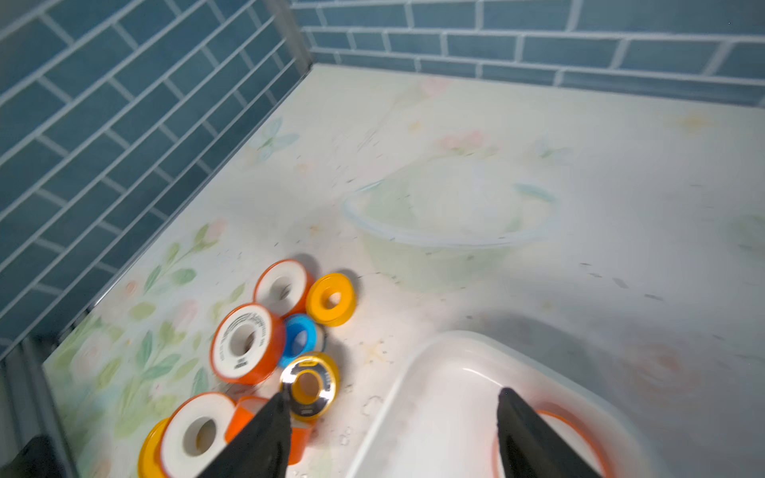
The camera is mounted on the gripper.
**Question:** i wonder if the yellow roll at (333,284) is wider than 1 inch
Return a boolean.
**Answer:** true

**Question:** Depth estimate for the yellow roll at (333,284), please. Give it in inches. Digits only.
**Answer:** 12.6

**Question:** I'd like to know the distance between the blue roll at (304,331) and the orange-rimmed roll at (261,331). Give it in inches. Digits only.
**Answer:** 1.8

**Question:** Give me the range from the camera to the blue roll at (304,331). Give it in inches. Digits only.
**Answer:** 12.0

